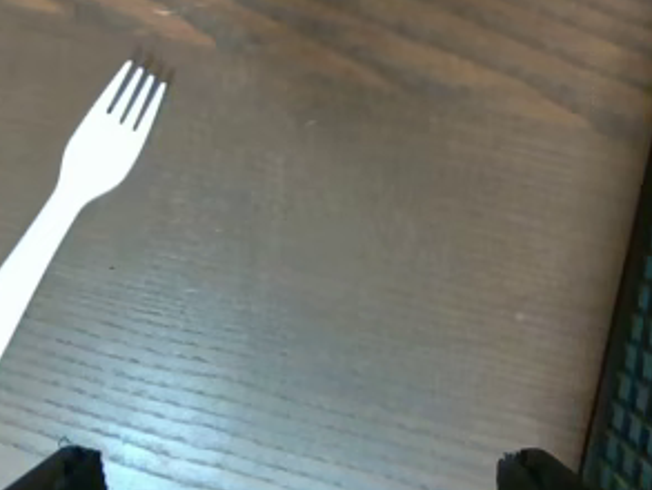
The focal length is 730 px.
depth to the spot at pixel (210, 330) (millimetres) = 300
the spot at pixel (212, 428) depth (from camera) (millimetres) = 303
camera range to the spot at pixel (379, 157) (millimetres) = 301
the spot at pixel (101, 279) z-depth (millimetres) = 294
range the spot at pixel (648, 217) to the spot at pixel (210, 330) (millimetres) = 186
